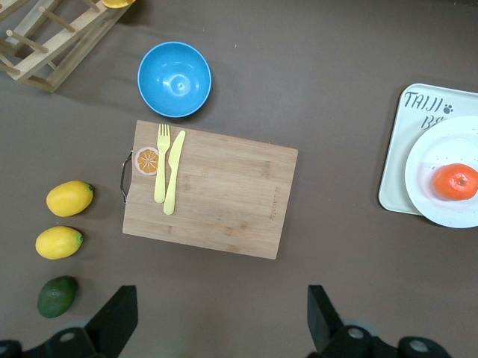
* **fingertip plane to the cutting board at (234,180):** 17 in.
